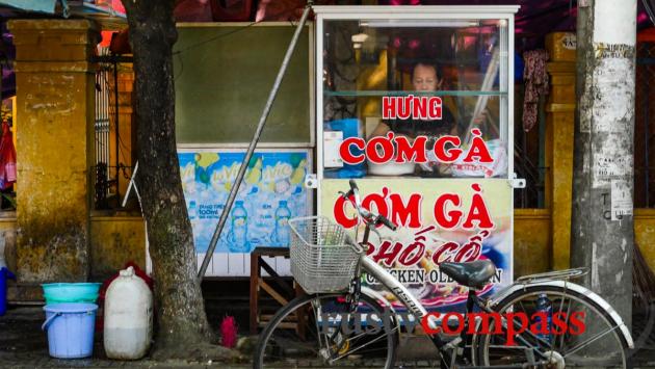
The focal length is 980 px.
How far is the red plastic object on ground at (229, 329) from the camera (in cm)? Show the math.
Endpoints: (228, 315), (228, 348)
True size: about 26.8 cm
Size in pixels = 348 - 315 = 33 px
Depth = focal length * true size / size in pixels = 980 * 26.8 / 33 = 795.9 cm
